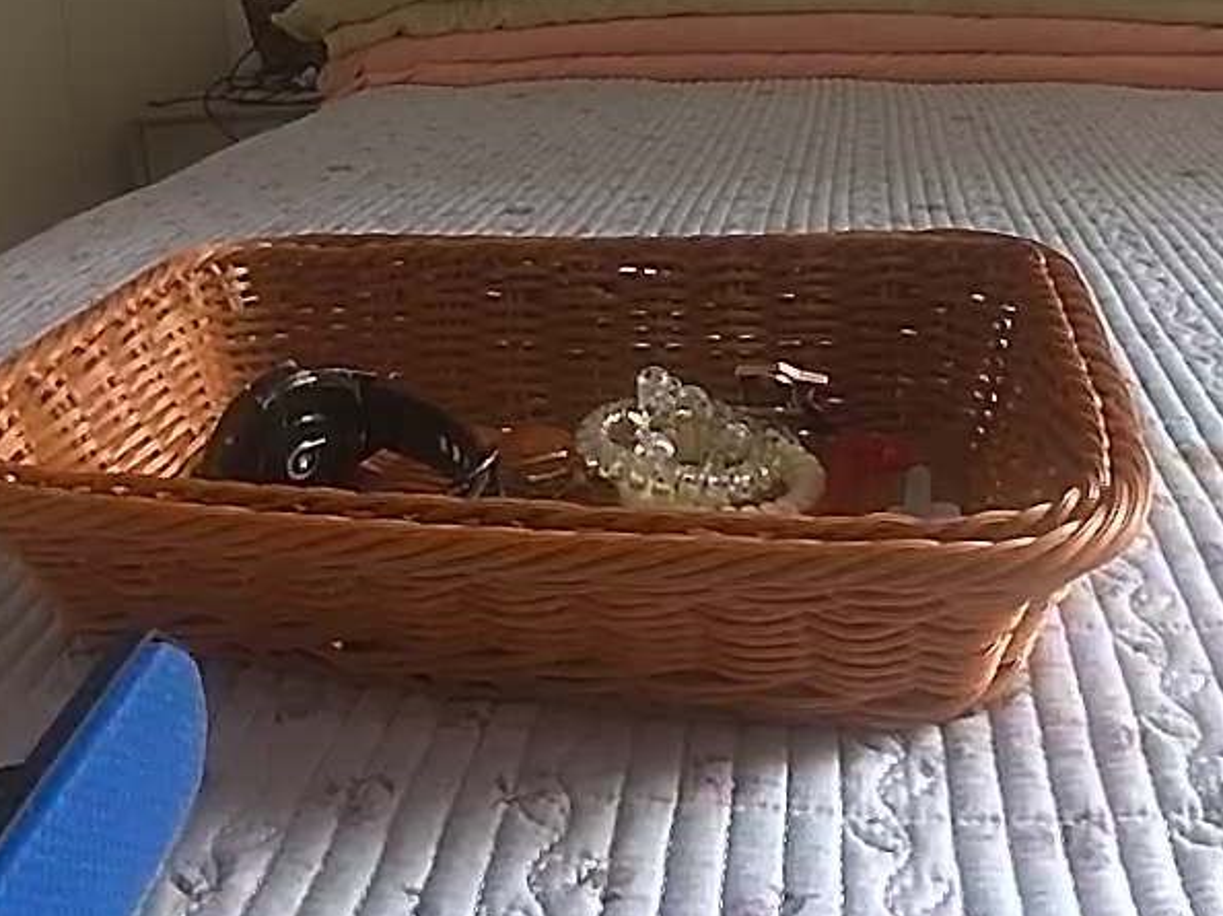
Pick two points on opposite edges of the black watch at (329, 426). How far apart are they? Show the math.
True size ~ 6.3 cm
Endpoints: (219, 422), (476, 432)
Size in pixels = sqrt((476 - 219)**2 + (432 - 422)**2) = 257 px
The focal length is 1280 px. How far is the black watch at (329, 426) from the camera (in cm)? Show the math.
Depth = focal length * true size / size in pixels = 1280 * 6.3 / 257 = 31.4 cm
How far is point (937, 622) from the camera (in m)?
0.232
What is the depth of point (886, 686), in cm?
25.0
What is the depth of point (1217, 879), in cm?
20.8
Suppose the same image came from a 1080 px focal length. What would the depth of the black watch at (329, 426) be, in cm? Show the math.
Depth = focal length * true size / size in pixels = 1080 * 6.3 / 257 = 26.5 cm
